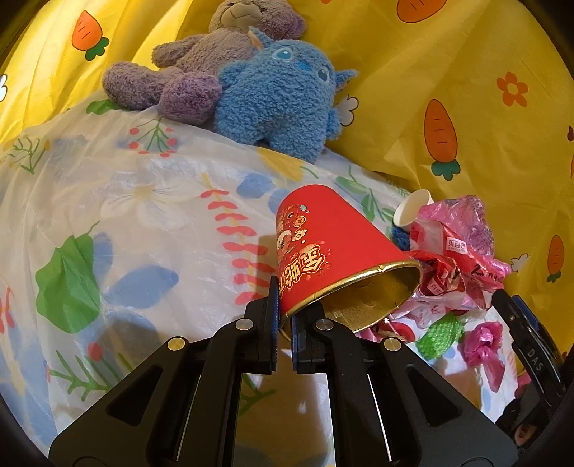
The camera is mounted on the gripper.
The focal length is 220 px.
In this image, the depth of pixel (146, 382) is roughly 5 cm.
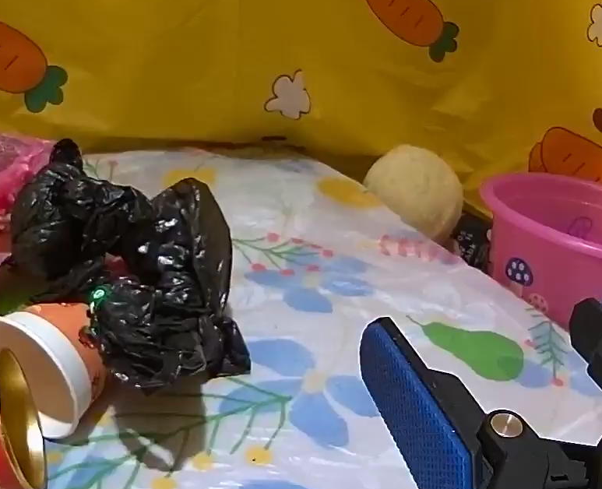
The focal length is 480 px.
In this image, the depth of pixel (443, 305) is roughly 39 cm.
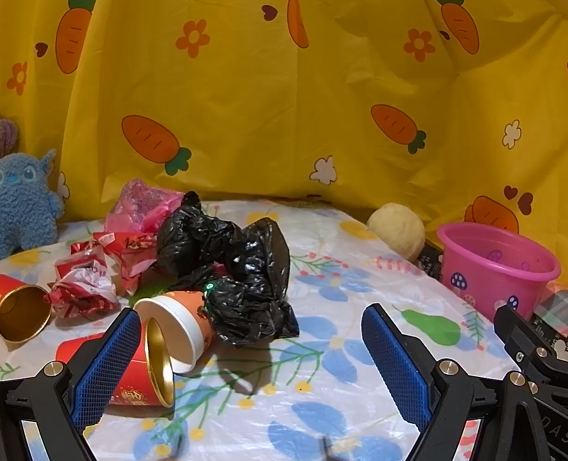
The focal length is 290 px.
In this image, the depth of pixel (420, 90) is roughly 59 cm.
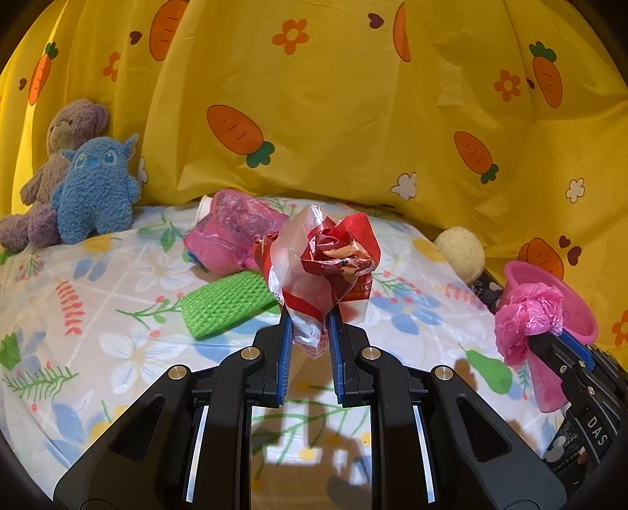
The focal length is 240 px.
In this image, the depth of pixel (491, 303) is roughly 47 cm.
